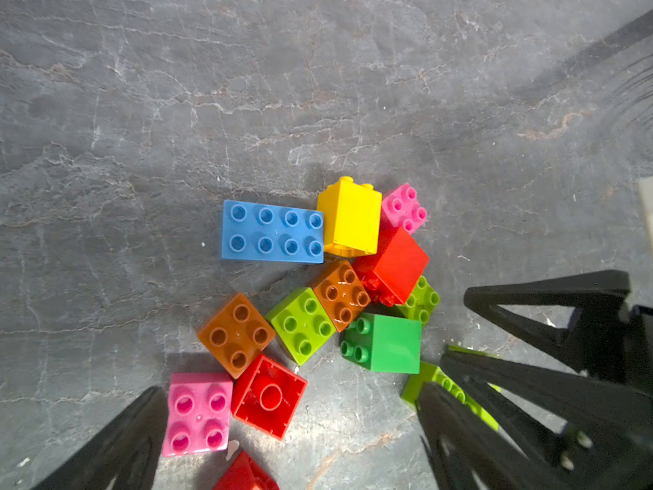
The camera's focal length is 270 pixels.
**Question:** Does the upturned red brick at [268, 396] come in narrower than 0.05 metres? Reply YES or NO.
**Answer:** YES.

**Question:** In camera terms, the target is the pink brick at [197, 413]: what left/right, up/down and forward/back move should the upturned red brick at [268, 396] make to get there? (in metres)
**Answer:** 0.035 metres to the left / 0.001 metres down / 0.013 metres back.

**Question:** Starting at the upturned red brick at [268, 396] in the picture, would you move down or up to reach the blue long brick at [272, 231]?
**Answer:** Up.

